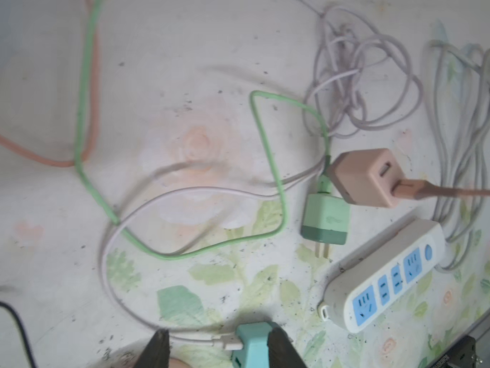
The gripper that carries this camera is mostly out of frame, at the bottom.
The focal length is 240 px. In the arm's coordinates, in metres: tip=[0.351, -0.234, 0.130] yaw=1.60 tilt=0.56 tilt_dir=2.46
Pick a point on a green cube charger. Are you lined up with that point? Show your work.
Green cube charger: at (325, 219)
Spot straight below the gripper: (164, 265)
Offset right in the image ≈ 0.151 m
Offset up in the image ≈ 0.032 m
Image right, in the arm's axes = (cos(yaw), sin(yaw)) = (cos(1.60), sin(1.60)) = (-0.029, 1.000)
Image up, in the arm's axes = (-sin(yaw), cos(yaw)) = (-1.000, -0.029)
Move = offset right × image right + offset up × image up = 0.151 × (-0.029, 1.000) + 0.032 × (-1.000, -0.029) = (-0.036, 0.150) m
Target = tip + move = (0.351, -0.234) + (-0.036, 0.150) = (0.315, -0.084) m
Distance to move = √((-0.036)² + 0.150²) = 0.154 m
Lined up (within 0.02 m)? 0.154 ≥ 0.02, so no
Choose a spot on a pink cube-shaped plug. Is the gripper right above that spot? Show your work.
Pink cube-shaped plug: at (362, 176)
Spot straight below the gripper: (164, 265)
Offset right in the image ≈ 0.138 m
Offset up in the image ≈ 0.068 m
Image right, in the arm's axes = (cos(yaw), sin(yaw)) = (cos(1.60), sin(1.60)) = (-0.029, 1.000)
Image up, in the arm's axes = (-sin(yaw), cos(yaw)) = (-1.000, -0.029)
Move = offset right × image right + offset up × image up = 0.138 × (-0.029, 1.000) + 0.068 × (-1.000, -0.029) = (-0.072, 0.136) m
Target = tip + move = (0.351, -0.234) + (-0.072, 0.136) = (0.279, -0.098) m
Distance to move = √((-0.072)² + 0.136²) = 0.154 m
Lined up (within 0.02 m)? 0.154 ≥ 0.02, so no
